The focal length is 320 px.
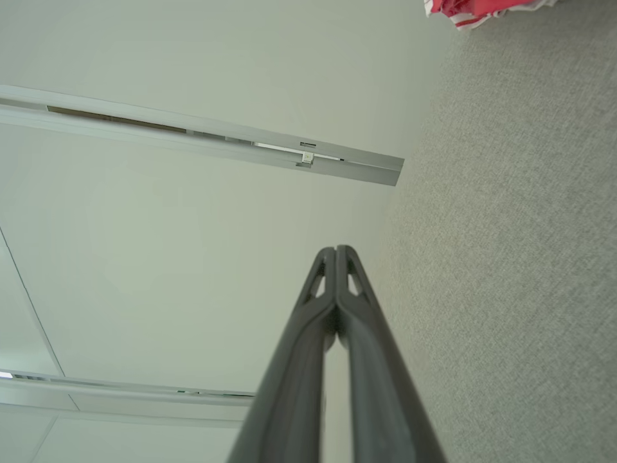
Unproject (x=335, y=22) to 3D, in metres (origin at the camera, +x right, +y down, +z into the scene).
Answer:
(0.051, -0.395, 0.588)

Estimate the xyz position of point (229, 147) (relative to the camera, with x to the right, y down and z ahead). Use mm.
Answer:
(-177, -192, 735)

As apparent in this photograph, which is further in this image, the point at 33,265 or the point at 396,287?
the point at 33,265

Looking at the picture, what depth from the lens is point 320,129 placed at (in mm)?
700

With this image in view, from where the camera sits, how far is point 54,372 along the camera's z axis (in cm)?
127.8

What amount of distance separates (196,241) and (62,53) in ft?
1.628

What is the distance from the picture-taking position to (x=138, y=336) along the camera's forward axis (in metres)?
1.116

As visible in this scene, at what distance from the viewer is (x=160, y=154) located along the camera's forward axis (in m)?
0.751

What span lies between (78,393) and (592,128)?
5.876 ft

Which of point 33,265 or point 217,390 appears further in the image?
point 217,390

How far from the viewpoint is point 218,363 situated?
1192mm

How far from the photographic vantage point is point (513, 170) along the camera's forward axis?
0.654ft

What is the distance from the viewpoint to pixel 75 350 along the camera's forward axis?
1165 mm

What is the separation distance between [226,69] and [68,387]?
1.436m

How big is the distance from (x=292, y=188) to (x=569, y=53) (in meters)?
0.652

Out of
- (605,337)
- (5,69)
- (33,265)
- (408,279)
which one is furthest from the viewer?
(33,265)

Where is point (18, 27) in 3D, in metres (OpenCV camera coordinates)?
(-0.562, -0.396, 0.606)

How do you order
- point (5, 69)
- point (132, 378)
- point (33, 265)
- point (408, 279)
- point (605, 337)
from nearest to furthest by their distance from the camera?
point (605, 337)
point (408, 279)
point (5, 69)
point (33, 265)
point (132, 378)

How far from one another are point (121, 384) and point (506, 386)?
4.929 ft

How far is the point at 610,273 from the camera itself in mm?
132

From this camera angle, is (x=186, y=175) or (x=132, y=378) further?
(x=132, y=378)

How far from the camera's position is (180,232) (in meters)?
0.870

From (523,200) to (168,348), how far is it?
1.225 meters
